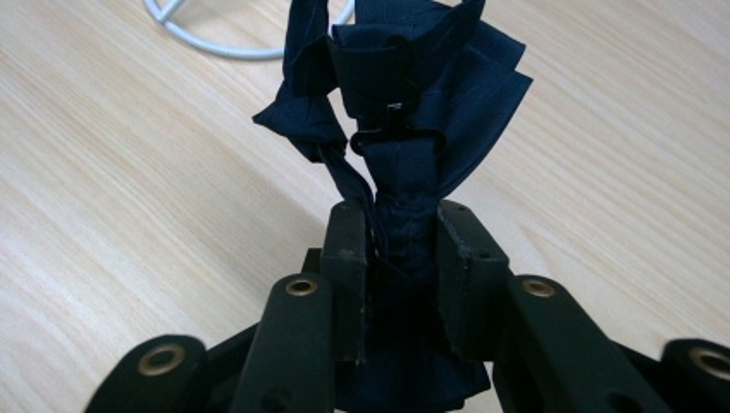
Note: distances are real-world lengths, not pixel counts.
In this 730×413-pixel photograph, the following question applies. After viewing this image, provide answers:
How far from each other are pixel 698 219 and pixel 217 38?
0.309m

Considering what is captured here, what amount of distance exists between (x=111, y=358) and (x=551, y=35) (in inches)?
12.56

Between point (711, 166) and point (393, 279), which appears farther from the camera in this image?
point (711, 166)

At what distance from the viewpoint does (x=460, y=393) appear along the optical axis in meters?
0.088

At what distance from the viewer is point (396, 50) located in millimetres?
83

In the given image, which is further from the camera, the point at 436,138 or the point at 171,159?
the point at 171,159

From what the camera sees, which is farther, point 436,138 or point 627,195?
point 627,195

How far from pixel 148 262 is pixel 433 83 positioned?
15.7cm

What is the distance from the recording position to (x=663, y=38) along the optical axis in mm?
271

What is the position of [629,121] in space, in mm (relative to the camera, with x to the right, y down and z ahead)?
(172, -55, 242)

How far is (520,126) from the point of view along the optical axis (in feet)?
0.752

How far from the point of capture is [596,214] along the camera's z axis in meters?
0.217

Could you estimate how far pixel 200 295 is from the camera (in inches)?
6.89

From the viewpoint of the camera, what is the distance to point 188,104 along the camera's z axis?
20.6 cm

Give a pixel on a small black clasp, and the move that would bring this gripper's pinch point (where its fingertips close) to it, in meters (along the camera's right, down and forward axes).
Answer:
[405, 136], offset (0.001, -0.024, -0.019)

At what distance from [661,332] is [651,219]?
0.065 meters

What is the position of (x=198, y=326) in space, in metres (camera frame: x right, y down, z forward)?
(-0.076, 0.055, 0.171)

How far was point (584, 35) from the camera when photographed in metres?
0.262
